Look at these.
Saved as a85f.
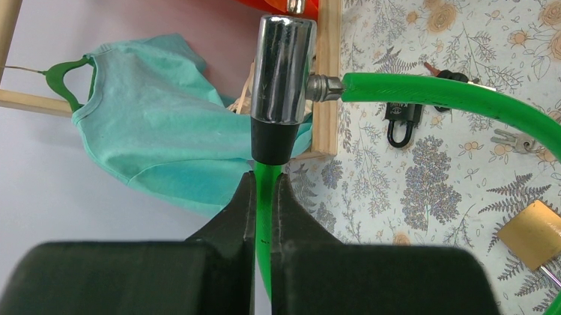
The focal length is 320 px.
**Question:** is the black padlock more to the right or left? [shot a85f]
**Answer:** Right

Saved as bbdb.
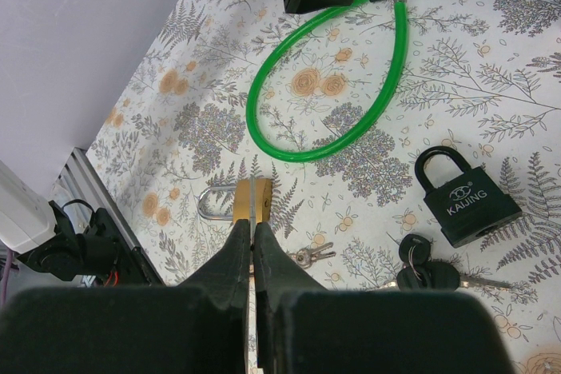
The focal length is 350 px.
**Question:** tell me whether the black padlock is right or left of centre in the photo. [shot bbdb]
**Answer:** Right

